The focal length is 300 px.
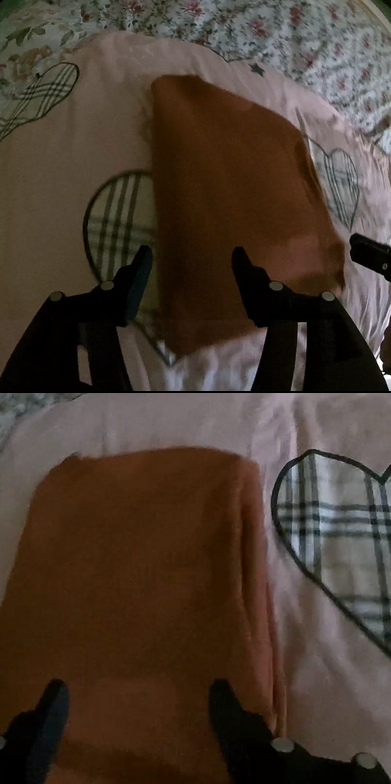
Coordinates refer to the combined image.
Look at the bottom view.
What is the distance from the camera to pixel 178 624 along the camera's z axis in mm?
181

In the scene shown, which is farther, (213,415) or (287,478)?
(213,415)

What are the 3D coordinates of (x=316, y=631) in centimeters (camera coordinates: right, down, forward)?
(8.1, 2.6, 18.9)

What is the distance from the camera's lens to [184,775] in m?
0.141

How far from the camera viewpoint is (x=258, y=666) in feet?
0.512

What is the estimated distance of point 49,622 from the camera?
0.212 m

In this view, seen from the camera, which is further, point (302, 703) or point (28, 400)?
point (28, 400)

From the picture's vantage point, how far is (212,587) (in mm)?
184

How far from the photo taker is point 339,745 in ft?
0.479

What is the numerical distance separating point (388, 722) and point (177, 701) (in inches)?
5.06

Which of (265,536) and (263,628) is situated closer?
(263,628)

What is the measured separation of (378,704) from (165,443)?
11.41 inches

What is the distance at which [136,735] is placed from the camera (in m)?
0.159

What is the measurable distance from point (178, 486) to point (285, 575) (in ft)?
0.341

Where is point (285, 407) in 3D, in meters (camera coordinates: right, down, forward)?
(0.099, -0.183, 0.261)

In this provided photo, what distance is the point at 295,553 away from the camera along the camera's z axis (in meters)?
0.223

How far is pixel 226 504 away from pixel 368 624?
0.409 ft
